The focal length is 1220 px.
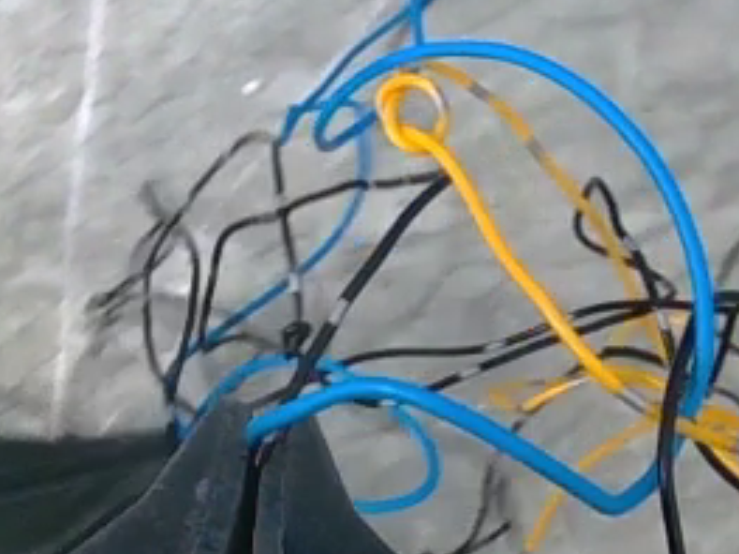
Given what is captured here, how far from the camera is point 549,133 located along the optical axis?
0.940 ft

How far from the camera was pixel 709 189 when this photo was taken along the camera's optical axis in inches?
10.83

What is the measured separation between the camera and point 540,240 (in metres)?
0.288

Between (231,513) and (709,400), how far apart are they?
19.5 centimetres

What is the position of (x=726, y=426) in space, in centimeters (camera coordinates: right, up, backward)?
(7.9, -3.3, -27.6)

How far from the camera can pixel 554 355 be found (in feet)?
0.947

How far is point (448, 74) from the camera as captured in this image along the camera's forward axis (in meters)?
0.294

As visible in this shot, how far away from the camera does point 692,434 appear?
27.8 centimetres

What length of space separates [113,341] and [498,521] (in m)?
0.115

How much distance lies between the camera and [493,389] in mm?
294

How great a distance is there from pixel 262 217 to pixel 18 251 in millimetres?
77

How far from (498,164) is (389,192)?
28 mm

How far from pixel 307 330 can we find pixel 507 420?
0.181 ft

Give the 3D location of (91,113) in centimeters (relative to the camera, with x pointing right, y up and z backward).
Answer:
(-7.6, 4.4, -32.9)

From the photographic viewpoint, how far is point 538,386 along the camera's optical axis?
11.44 inches

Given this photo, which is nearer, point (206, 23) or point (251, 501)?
point (251, 501)

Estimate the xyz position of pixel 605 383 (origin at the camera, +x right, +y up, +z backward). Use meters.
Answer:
(0.053, -0.024, -0.280)

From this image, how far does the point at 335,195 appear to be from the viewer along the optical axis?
30.5 centimetres

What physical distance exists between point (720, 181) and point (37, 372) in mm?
190
